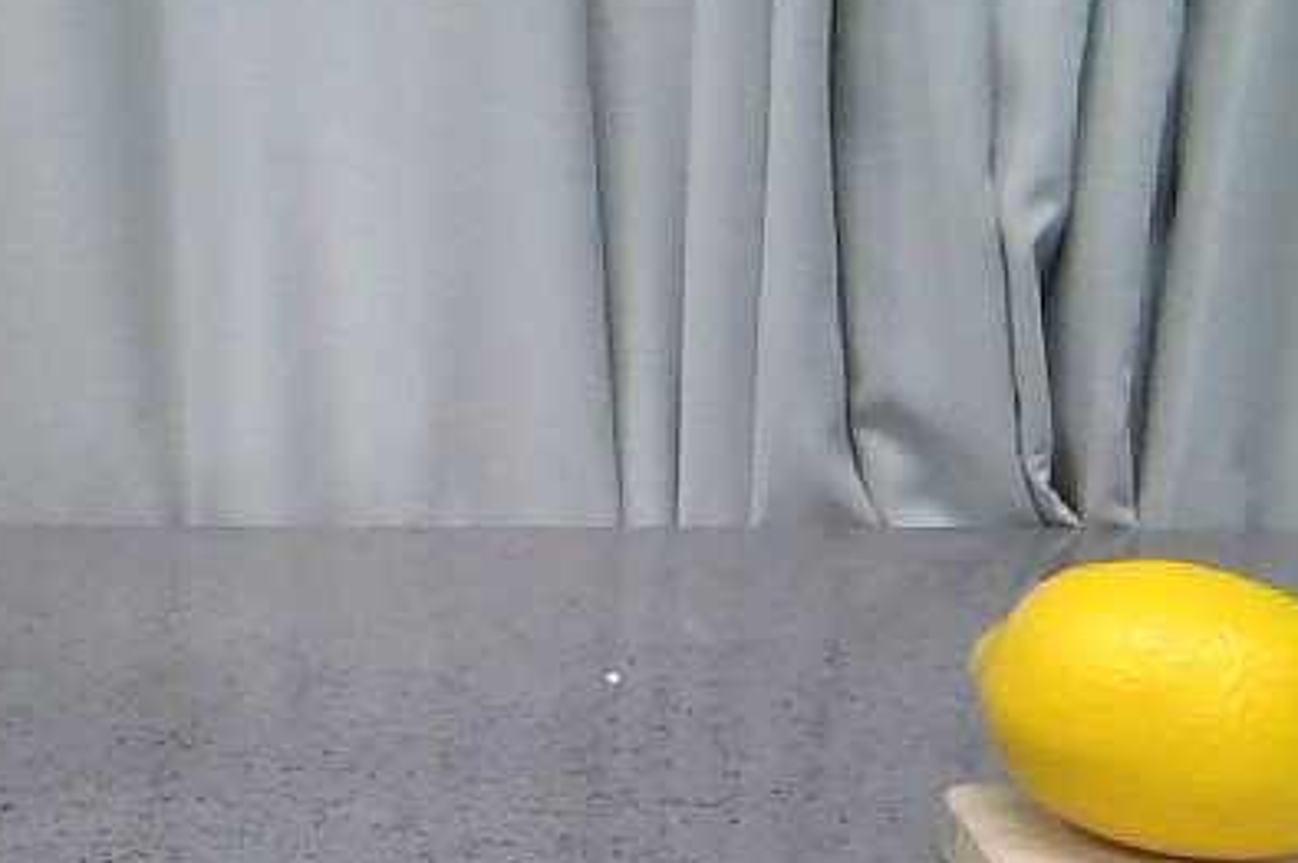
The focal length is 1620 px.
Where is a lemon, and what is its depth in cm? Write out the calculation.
Location: (1181, 709)
Opposite edges: (1192, 564), (1192, 854)
Size in pixels = 854 − 564 = 290 px
Real size ≈ 6.3 cm
Distance = focal length × real size / size in pixels = 1620 × 6.3 / 290 = 35.2 cm
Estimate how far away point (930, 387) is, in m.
0.71
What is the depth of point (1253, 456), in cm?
74.1
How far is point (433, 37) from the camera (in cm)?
67.3
